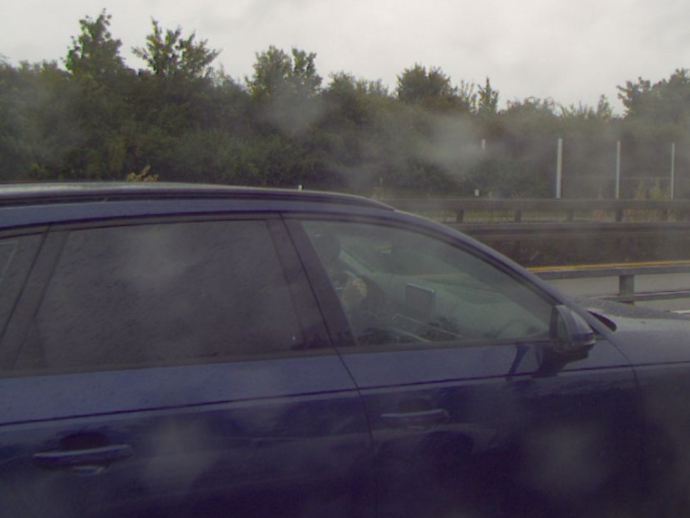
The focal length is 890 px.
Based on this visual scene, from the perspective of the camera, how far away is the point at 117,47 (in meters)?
38.9

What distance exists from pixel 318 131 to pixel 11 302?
40.8m

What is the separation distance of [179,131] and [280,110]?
5937 millimetres

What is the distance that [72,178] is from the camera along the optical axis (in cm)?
3658

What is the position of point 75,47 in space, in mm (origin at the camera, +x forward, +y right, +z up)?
(38400, -11777, 8875)

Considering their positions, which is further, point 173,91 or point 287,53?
point 287,53

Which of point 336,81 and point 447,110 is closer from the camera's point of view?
point 336,81

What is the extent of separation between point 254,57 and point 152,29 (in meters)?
5.16

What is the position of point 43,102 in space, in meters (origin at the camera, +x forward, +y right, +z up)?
(36.59, -12.50, 6.25)

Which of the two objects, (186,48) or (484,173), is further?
(484,173)

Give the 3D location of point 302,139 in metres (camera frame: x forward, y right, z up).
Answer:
(42.59, -2.05, 5.54)

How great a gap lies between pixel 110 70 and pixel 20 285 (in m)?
38.8

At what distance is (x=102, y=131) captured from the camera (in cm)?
3814

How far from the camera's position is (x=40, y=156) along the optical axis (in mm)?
35946

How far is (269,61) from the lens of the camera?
4243 centimetres

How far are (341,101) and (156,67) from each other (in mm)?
9991

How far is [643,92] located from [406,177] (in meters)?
23.5

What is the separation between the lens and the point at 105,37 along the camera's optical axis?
39.8 m

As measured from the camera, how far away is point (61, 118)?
3666 cm

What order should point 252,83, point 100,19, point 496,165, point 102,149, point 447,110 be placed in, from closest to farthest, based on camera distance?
point 102,149, point 100,19, point 252,83, point 496,165, point 447,110

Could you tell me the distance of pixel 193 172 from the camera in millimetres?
39299

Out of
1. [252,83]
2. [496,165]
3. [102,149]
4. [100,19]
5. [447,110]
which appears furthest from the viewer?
[447,110]

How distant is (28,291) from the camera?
238cm
